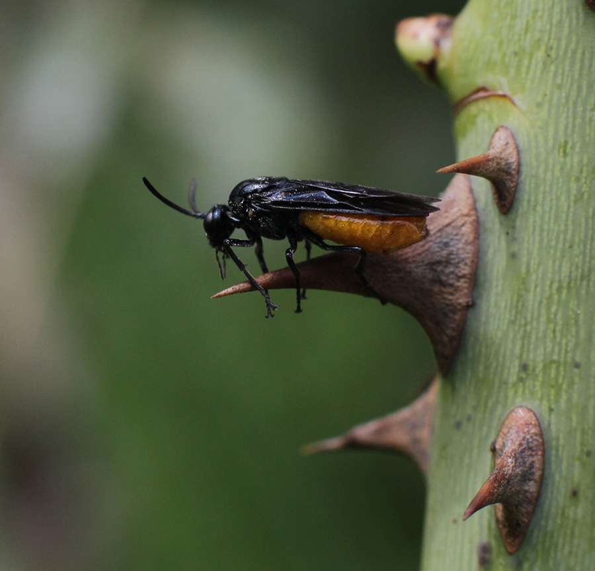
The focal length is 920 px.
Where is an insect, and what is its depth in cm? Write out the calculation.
Location: (309, 222)
Opposite edges: (147, 186), (424, 222)
Span in pixels = √((424 − 147)² + (222 − 186)²) = 279 px
True span ≈ 1.1 cm
Depth = focal length × true span ÷ span in pixels = 920 × 1.1 ÷ 279 = 3.6 cm
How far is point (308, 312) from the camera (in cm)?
4.3
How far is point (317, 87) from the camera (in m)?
0.049
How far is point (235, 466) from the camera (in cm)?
4.1
